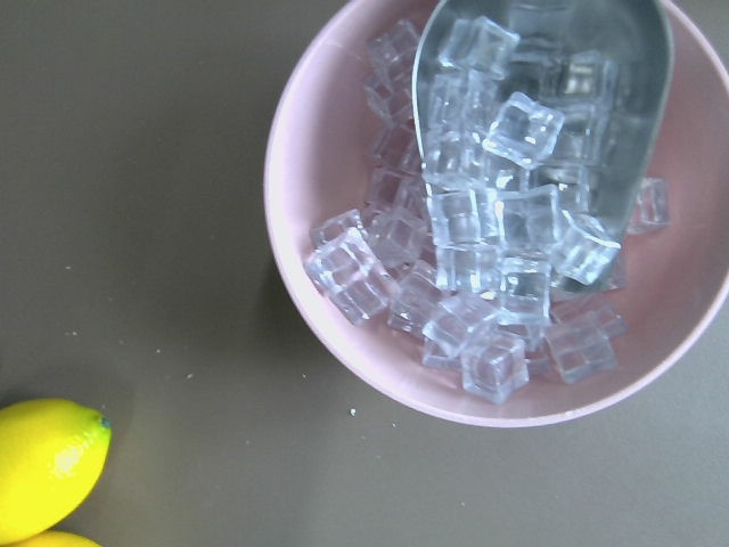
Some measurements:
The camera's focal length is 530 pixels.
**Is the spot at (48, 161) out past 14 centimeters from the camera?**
Yes

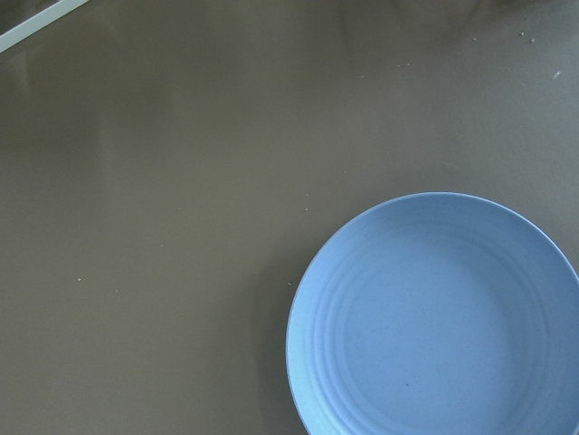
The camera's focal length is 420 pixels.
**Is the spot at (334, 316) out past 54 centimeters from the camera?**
No

